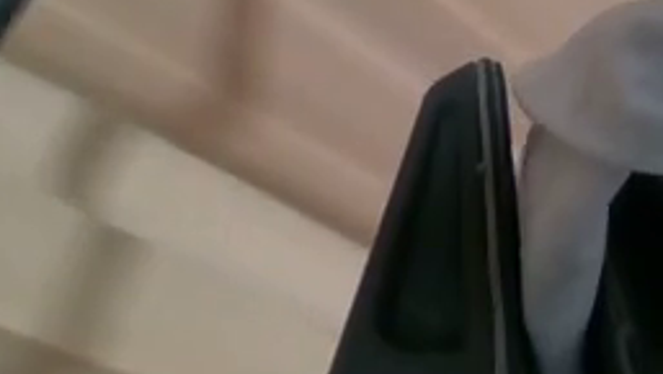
As seen in the photo, which lies farther from the camera: the spot at x=184, y=168 or the spot at x=421, y=24?
Answer:
the spot at x=421, y=24
the depth at the spot at x=76, y=259?
Answer:
approximately 610 millimetres
Compared with the spot at x=45, y=58, is the spot at x=346, y=150 farther from the camera?
Answer:
yes
How far does the camera sit from the spot at x=47, y=228?
Answer:
approximately 591 millimetres
Could you tell me how far apart the spot at x=421, y=24 and the spot at x=47, y=228 really are?
Answer:
approximately 304 millimetres
What depth would a depth sensor at the camera report for the spot at x=197, y=259?
Answer:
approximately 556 millimetres
Please determine how far apart the spot at x=184, y=168 and the spot at x=45, y=58 are.
Answer:
approximately 106 millimetres
